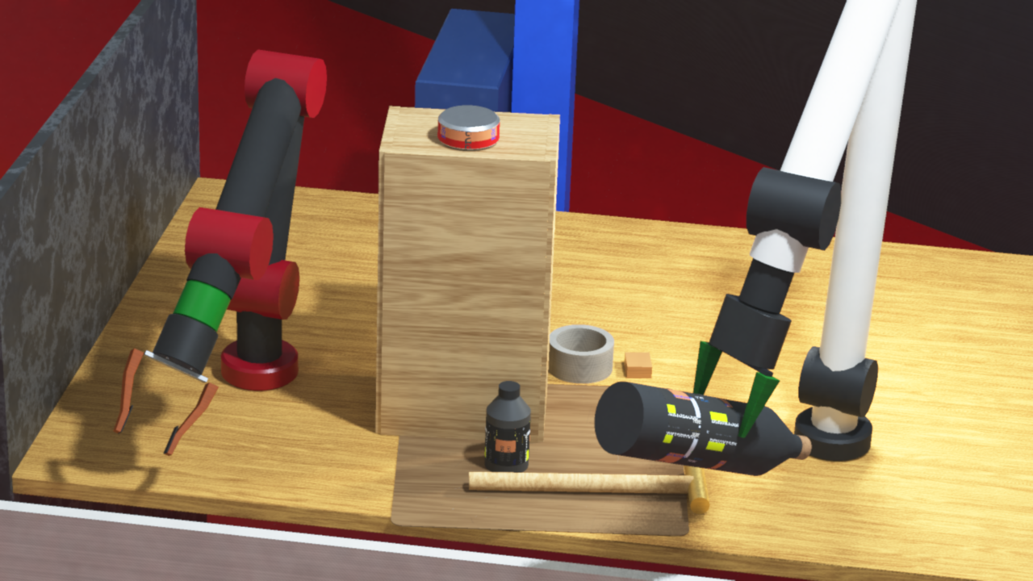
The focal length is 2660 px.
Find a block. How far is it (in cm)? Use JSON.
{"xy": [637, 365], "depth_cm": 397.5}
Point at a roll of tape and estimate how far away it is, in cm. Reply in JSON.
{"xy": [580, 353], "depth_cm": 394.1}
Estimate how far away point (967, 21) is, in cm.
625.3
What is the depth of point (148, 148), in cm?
422.2
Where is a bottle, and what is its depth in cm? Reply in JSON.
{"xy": [692, 430], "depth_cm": 316.6}
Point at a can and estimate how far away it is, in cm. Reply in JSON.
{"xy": [468, 127], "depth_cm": 360.2}
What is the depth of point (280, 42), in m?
7.464
